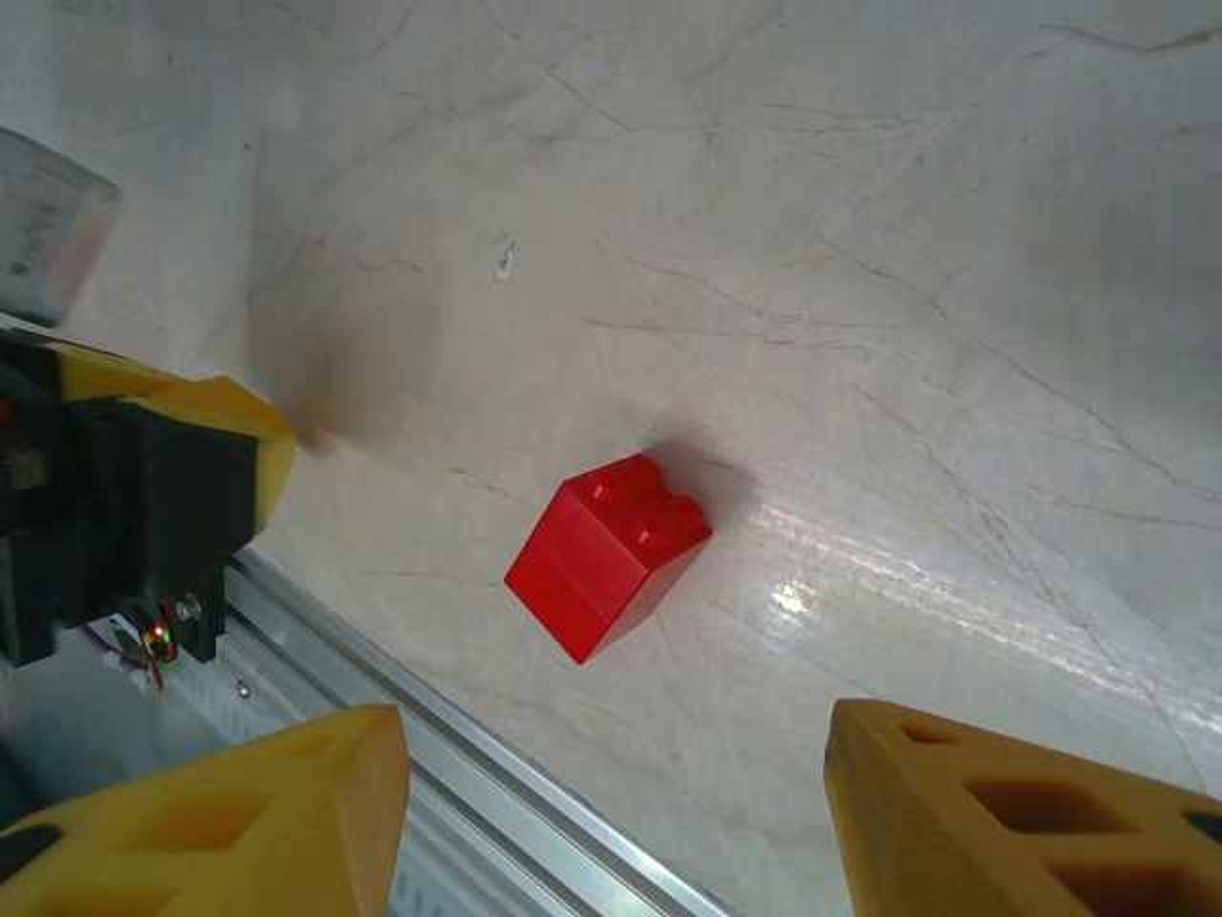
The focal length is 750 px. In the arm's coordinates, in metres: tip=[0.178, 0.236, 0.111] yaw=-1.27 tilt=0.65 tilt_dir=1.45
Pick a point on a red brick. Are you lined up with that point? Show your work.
Red brick: at (608, 554)
Going straight down, the gripper lands at: (861, 533)
Error right in the picture ≈ -0.051 m
Error up in the picture ≈ -0.006 m
Picture right, in the arm's axes = (cos(yaw), sin(yaw)) = (cos(-1.27), sin(-1.27)) = (0.296, -0.955)
Picture up, in the arm's axes = (-sin(yaw), cos(yaw)) = (0.955, 0.296)
Move = error right × picture right + error up × picture up = -0.051 × (0.296, -0.955) + (-0.006) × (0.955, 0.296) = (-0.021, 0.047) m
Target = tip + move = (0.178, 0.236) + (-0.021, 0.047) = (0.157, 0.283) m
Length of the move = √((-0.021)² + 0.047²) = 0.051 m
Lined up (within 0.02 m)? 0.051 ≥ 0.02, so no
